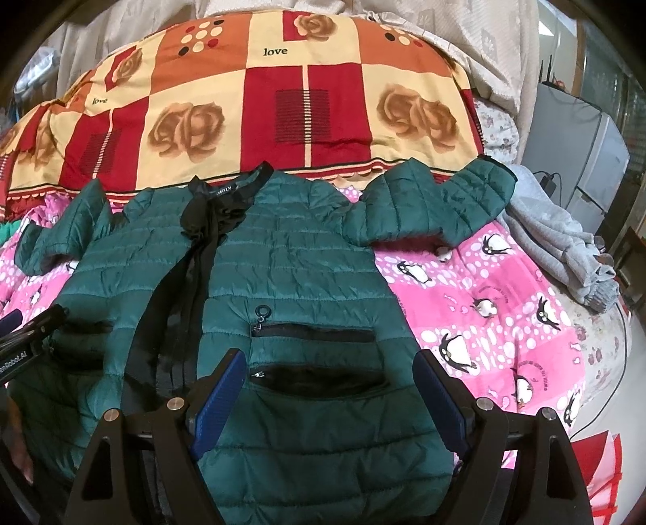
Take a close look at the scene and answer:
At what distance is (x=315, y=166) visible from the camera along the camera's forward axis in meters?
0.471

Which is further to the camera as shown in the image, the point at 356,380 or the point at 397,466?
the point at 356,380

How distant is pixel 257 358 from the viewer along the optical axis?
192 millimetres

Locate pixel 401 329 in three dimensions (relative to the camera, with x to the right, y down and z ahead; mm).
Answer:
(73, 42, 232)

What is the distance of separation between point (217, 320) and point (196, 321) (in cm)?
2.1

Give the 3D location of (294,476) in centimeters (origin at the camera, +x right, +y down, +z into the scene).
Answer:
(-2.2, 13.4, 13.7)

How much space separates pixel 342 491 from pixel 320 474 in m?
0.021

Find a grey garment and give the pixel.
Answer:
(565, 246)

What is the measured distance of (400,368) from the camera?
0.204 metres

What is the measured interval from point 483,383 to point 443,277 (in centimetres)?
17.6

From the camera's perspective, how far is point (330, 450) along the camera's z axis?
152 millimetres

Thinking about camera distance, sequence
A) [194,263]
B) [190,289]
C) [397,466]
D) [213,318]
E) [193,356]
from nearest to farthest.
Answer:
[397,466] < [193,356] < [213,318] < [190,289] < [194,263]

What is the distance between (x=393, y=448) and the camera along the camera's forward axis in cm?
15.5

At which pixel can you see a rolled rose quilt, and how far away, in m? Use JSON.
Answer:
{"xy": [250, 101], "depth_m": 0.408}

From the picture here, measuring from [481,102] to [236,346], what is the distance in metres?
0.843

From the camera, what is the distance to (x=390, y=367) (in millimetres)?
204

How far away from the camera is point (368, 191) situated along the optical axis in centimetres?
39.2

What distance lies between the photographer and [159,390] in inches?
6.09

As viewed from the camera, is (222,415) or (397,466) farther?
(397,466)
